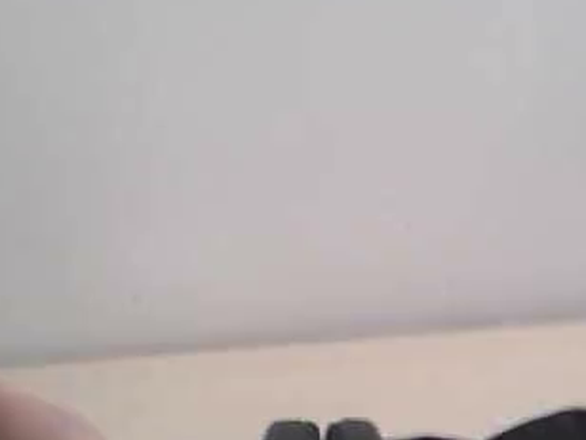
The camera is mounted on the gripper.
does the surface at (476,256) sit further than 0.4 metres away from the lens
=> yep
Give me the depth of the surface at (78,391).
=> 0.66 metres
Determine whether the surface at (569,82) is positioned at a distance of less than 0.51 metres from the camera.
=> nope
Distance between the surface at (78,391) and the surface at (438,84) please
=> 0.33 metres
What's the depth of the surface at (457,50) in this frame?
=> 0.65 metres
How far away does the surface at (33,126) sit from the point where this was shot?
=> 0.66 metres
